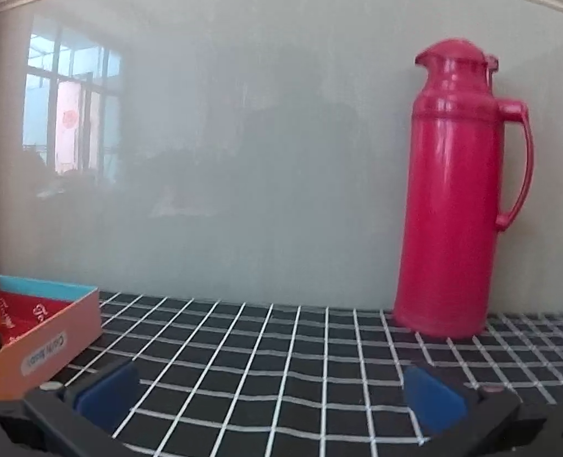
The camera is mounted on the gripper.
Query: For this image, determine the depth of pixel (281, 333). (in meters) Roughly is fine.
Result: approx. 0.48 m
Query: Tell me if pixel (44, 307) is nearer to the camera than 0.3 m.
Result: no
